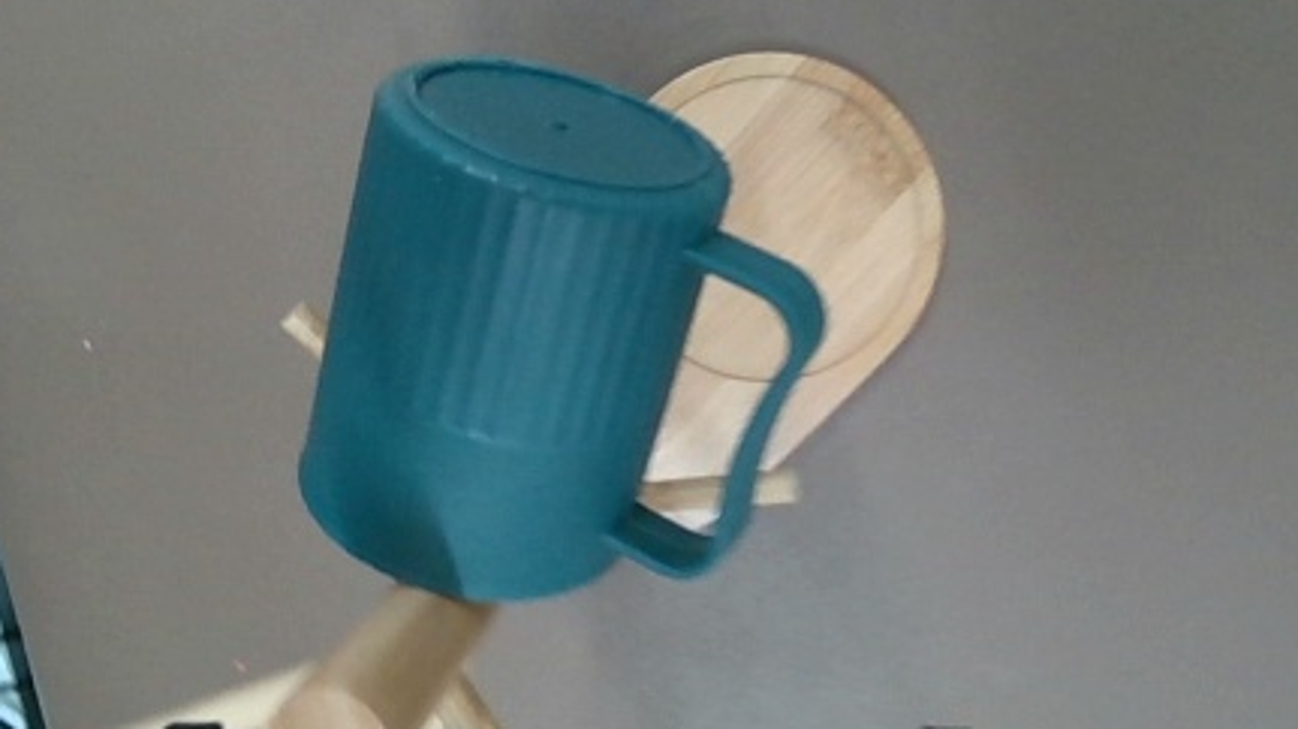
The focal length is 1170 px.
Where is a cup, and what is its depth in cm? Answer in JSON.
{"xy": [537, 239], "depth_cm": 21.7}
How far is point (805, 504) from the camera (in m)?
0.483
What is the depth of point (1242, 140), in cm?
44.9
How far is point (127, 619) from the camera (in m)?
0.518
